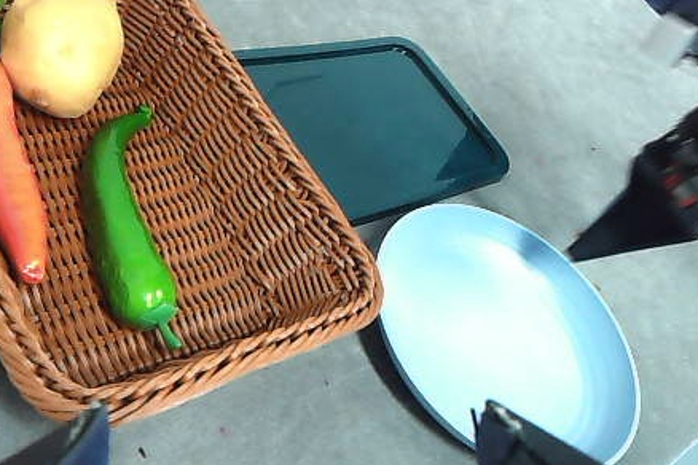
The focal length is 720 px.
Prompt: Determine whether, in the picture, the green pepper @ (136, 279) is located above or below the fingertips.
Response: Above

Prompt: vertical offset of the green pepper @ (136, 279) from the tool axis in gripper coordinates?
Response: 0.049 m down

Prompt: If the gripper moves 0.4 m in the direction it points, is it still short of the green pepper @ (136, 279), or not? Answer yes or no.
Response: No

